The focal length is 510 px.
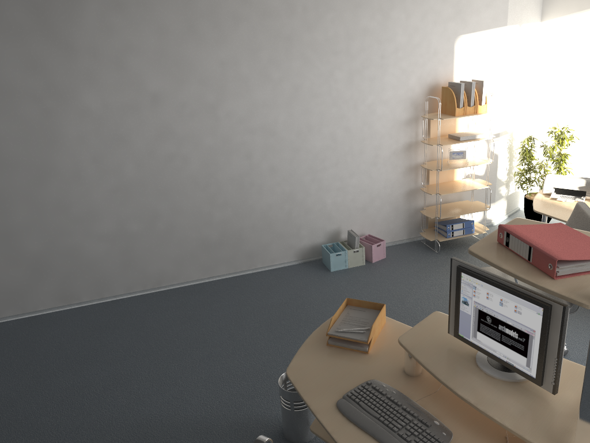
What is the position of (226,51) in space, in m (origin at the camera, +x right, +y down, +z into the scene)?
(-0.59, -1.48, 4.44)

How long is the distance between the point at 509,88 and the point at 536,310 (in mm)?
4236

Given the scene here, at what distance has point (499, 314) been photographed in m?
2.01

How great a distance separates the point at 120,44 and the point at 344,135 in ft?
7.10

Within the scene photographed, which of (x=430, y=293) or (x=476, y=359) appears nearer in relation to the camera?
(x=476, y=359)

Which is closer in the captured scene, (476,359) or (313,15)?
(476,359)

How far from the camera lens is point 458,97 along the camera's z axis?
16.0ft

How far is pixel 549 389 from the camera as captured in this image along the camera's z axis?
191 centimetres

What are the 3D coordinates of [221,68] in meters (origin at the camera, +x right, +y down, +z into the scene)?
(-0.64, -1.34, 4.47)

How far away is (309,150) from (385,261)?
1359mm

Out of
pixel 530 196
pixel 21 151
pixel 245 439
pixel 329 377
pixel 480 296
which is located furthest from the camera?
pixel 530 196

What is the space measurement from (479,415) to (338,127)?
3.34 m

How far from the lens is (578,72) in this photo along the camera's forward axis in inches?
217

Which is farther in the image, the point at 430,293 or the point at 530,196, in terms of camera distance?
the point at 530,196

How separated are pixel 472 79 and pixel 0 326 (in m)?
4.96

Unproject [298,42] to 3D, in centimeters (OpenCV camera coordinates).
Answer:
(3, -161, 459)

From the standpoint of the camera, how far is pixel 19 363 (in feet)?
13.0

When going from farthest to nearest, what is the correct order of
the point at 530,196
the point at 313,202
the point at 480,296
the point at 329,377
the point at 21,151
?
the point at 530,196 > the point at 313,202 > the point at 21,151 > the point at 329,377 > the point at 480,296

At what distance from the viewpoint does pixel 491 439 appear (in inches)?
77.9

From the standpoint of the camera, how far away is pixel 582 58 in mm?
5440

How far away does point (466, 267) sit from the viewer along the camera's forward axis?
212 centimetres

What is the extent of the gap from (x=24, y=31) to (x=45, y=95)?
0.49 metres

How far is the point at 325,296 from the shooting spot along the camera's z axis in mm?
4598
